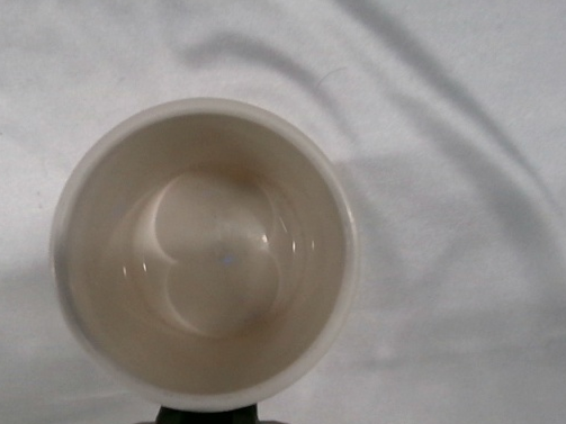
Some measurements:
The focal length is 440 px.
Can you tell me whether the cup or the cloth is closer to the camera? cup
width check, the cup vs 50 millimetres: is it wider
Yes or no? Yes.
